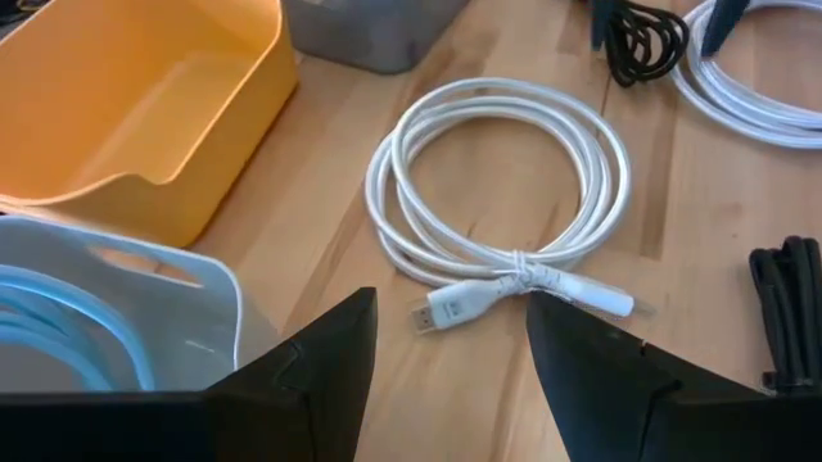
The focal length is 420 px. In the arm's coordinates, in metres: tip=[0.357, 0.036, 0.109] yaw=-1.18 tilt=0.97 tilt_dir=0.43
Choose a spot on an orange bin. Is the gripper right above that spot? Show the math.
Orange bin: pixel (147, 82)
Where the gripper would land: (452, 405)
Error right in the image ≈ -0.228 m
Error up in the image ≈ 0.241 m
Image right, in the arm's axes = (cos(yaw), sin(yaw)) = (cos(-1.18), sin(-1.18)) = (0.381, -0.925)
Image up, in the arm's axes = (-sin(yaw), cos(yaw)) = (0.925, 0.381)
Move = error right × image right + error up × image up = -0.228 × (0.381, -0.925) + 0.241 × (0.925, 0.381) = (0.136, 0.303) m
Target = tip + move = (0.357, 0.036) + (0.136, 0.303) = (0.493, 0.339) m
Distance to move = √(0.136² + 0.303²) = 0.332 m
Lined up (within 0.02 m)? 0.332 ≥ 0.02, so no
